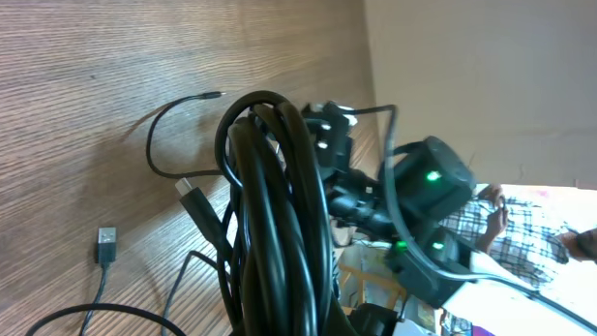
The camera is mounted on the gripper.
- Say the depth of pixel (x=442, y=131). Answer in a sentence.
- I'd estimate 781 mm.
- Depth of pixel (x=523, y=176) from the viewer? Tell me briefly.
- Estimated at 734 mm.
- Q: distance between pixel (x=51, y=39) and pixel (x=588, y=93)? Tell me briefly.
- Roughly 855 mm.
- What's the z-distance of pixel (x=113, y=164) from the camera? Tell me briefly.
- 263 mm.
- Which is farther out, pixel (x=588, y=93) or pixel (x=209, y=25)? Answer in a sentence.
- Pixel (x=588, y=93) is further away.
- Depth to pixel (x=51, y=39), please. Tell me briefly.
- Around 223 mm.
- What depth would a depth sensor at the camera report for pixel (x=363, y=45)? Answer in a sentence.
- I'd estimate 741 mm.
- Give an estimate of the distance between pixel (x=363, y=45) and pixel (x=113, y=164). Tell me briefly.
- About 638 mm.
